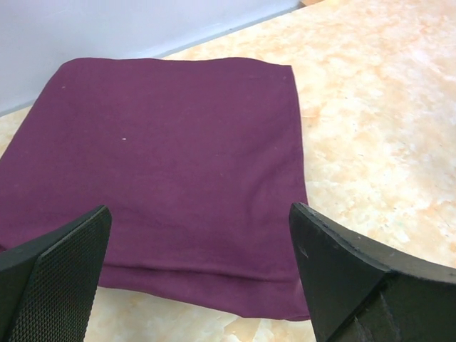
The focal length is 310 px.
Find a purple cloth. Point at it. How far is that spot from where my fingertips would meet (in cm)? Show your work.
Where the fingertips would meet: pixel (199, 211), depth ≈ 14.9 cm
Purple cloth: pixel (162, 139), depth ≈ 39.3 cm
Forward = object depth - fingertip depth = 39.3 - 14.9 = 24.4 cm
Right of the fingertips ≈ -4.8 cm
Down from the fingertips ≈ -6.0 cm
Total distance = √(forward² + right² + down²) = √(24.4² + (-4.8)² + (-6.0)²) = 25.6 cm
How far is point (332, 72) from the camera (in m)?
0.519
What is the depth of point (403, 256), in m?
0.083
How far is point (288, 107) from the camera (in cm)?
38.4
